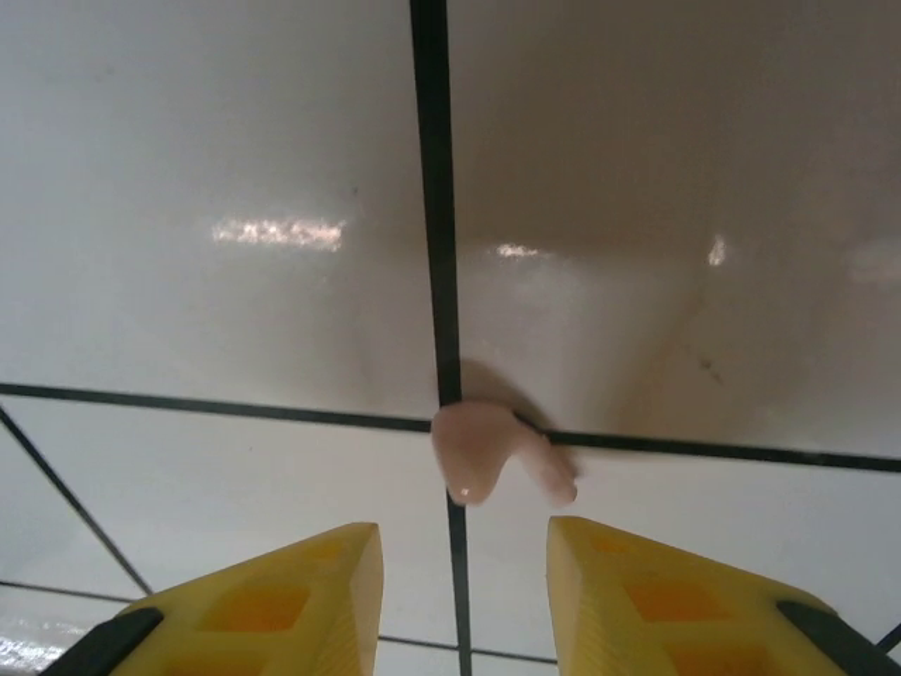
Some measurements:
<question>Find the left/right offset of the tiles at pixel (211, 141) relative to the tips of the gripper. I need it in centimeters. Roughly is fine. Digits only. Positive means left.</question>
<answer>3</answer>
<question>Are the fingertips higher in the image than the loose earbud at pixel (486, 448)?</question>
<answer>no</answer>
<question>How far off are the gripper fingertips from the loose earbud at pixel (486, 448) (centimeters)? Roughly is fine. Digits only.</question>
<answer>2</answer>
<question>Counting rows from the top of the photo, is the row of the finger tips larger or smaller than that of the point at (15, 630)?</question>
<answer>smaller</answer>
